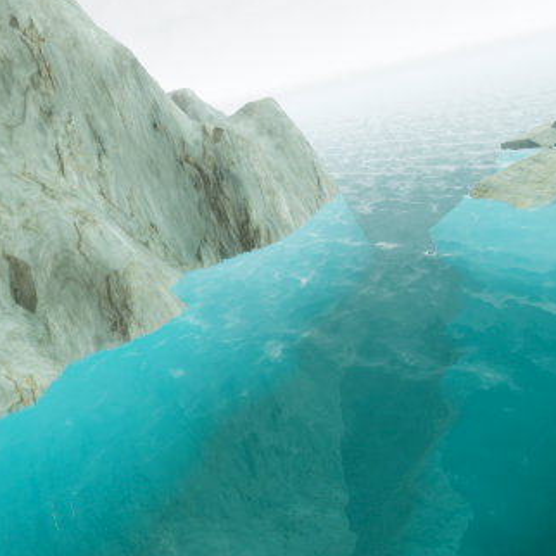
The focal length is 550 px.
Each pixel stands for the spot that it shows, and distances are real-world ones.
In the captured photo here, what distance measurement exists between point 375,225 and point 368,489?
154 ft

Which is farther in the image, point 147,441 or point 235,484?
point 235,484

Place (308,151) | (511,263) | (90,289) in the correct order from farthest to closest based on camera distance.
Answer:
1. (308,151)
2. (511,263)
3. (90,289)

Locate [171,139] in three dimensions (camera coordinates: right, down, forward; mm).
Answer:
(-5049, -6387, 26756)

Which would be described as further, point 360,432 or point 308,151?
point 308,151

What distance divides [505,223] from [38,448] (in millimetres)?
20915

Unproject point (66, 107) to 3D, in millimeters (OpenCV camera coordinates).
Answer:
(-8992, -7052, 24016)

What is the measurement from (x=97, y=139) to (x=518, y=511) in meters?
21.4

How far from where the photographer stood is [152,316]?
798 inches

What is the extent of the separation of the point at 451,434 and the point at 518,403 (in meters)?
2.71

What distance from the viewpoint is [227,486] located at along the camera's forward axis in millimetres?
19661

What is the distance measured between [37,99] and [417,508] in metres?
21.3

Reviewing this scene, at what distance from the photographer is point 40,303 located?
19226 mm

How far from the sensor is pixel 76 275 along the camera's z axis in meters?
19.8

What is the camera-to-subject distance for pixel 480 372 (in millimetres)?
20335

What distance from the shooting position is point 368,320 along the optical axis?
31.2 metres

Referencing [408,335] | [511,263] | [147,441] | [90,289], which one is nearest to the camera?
[147,441]

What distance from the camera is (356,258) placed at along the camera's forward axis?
112 feet

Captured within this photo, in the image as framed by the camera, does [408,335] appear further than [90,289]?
Yes

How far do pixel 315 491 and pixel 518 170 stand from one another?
62.6 ft

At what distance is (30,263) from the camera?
19.5m

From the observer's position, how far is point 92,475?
16.3 meters

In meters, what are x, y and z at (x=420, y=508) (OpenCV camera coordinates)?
(3.96, 6.47, 14.92)
